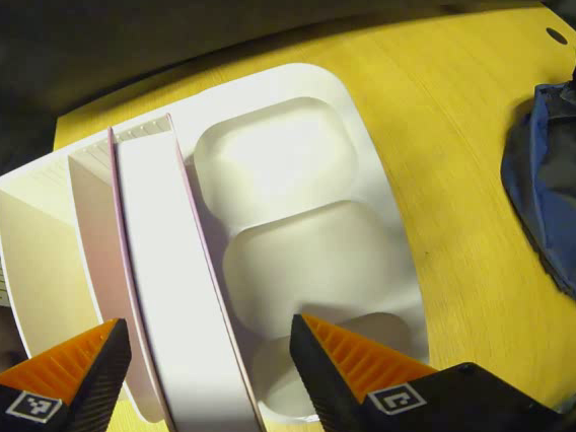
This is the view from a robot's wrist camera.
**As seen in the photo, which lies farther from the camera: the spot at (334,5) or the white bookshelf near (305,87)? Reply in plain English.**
The spot at (334,5) is deeper.

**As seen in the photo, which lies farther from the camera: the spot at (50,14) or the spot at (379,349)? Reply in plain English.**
The spot at (50,14) is deeper.

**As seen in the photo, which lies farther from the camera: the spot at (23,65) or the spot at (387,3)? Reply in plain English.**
The spot at (387,3) is deeper.

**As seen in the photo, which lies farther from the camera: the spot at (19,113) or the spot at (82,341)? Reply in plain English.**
The spot at (19,113) is deeper.

